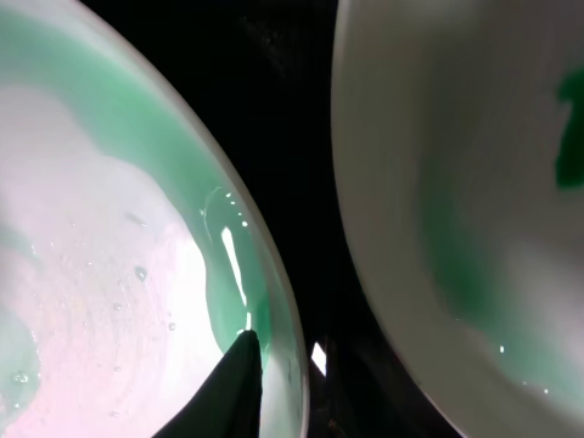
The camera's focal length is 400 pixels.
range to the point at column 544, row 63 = 6.7 cm
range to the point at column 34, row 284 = 10.4 cm
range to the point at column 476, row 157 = 7.4 cm
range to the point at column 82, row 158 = 8.8 cm
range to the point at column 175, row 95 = 8.0 cm
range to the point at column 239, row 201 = 8.4 cm
